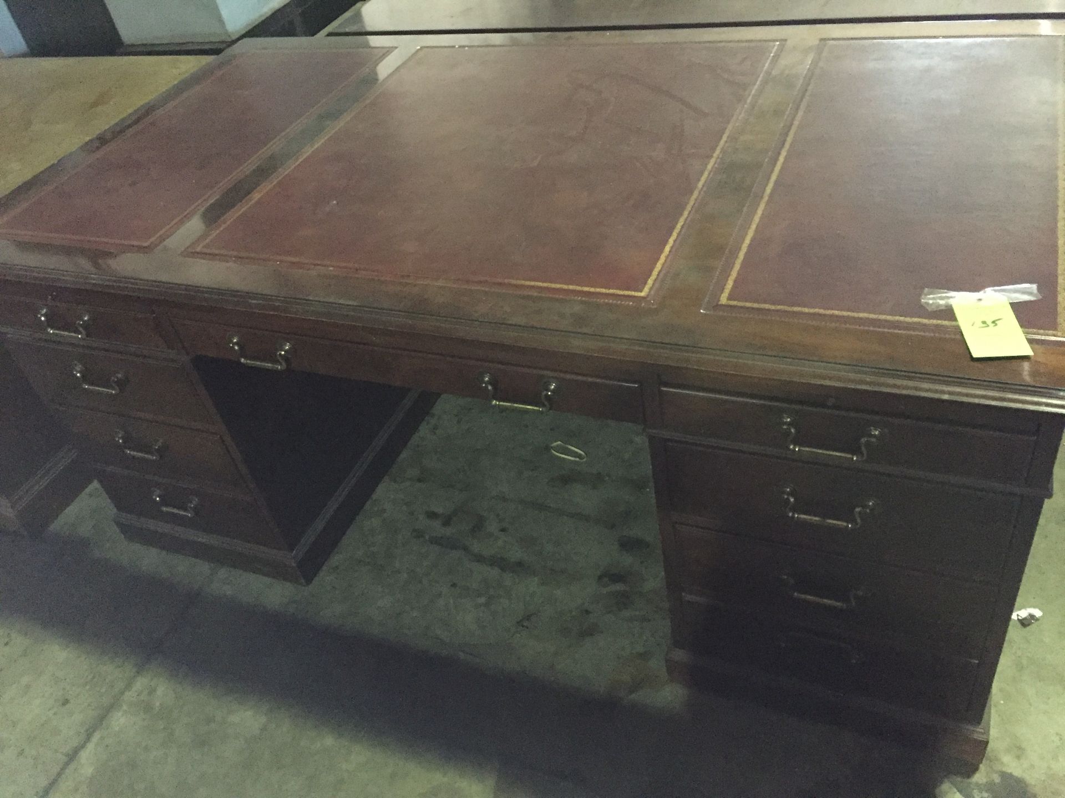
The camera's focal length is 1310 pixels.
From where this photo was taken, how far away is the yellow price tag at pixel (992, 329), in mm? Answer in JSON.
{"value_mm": 1333}

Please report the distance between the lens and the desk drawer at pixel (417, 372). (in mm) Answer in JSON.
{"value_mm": 1595}

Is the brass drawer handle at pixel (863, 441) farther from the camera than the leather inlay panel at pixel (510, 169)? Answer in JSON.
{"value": false}

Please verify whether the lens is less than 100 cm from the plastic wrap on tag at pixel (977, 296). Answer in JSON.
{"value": false}

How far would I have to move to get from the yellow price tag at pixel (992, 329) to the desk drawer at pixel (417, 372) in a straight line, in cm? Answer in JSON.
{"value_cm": 66.4}

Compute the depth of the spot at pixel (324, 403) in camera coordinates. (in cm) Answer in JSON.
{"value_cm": 217.2}

